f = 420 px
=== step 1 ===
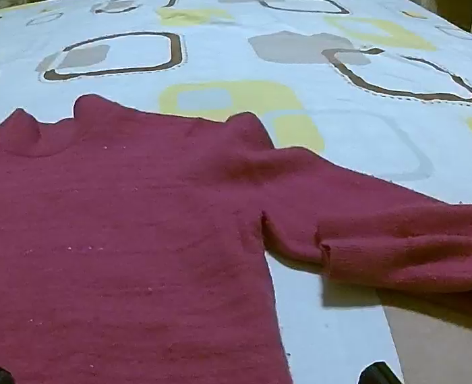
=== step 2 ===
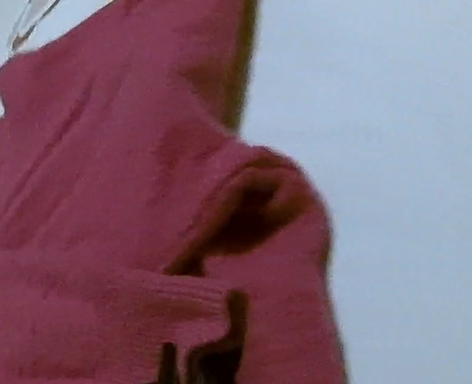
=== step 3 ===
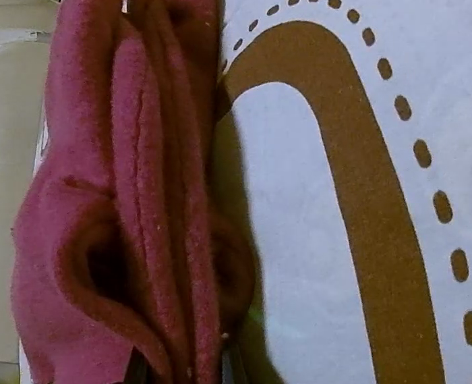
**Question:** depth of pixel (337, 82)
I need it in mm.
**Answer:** 109

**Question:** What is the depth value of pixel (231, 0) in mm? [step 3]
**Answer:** 173

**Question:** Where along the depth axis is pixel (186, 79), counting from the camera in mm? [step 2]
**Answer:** 149

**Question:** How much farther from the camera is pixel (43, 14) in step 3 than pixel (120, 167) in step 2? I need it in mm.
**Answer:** 1350

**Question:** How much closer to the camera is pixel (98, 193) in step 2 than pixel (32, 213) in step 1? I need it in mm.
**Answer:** 155

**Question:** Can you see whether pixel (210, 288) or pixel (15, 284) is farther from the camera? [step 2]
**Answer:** pixel (15, 284)

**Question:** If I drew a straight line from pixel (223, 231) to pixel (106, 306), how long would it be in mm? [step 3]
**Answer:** 43

